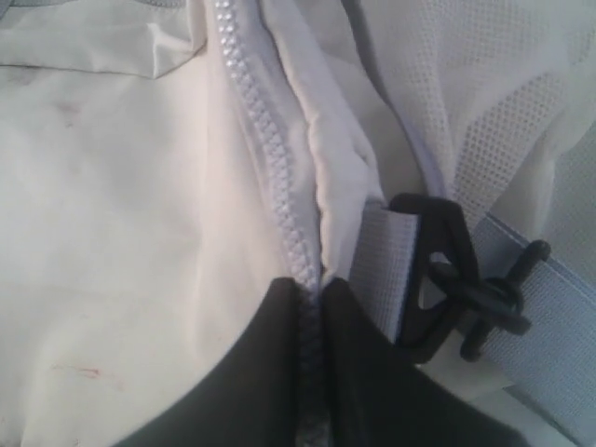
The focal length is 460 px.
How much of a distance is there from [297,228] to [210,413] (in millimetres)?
54

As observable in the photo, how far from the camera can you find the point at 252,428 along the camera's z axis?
6.0cm

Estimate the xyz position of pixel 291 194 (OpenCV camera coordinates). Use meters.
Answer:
(-0.001, -0.002, 0.114)

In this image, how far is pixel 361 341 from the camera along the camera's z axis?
0.280 ft

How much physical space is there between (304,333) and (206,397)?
0.112 feet

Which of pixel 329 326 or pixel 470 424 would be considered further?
pixel 329 326

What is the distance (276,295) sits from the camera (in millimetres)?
107

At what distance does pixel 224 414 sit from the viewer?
64 mm

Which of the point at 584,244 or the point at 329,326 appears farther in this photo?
the point at 584,244

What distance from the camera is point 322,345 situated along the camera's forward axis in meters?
0.09

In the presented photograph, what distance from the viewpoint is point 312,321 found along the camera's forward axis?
0.10 meters

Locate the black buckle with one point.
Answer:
(447,270)

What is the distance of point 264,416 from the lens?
6.4cm

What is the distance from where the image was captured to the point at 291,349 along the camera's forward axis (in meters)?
0.09

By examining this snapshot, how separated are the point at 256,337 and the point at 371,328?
0.074ft

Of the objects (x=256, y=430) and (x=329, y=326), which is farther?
(x=329, y=326)

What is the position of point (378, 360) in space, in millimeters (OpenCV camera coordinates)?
(14, 27, 79)

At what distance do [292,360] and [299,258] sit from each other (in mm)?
34
